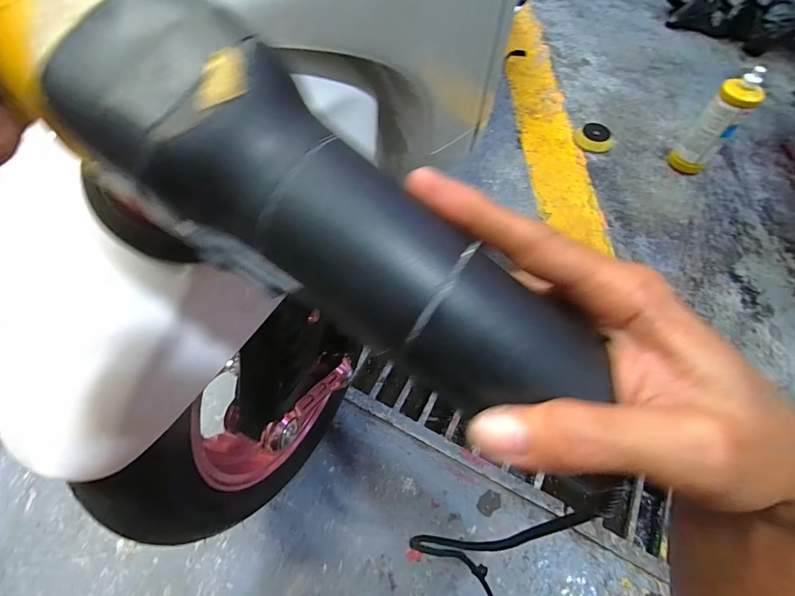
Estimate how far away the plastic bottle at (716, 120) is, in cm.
89.8
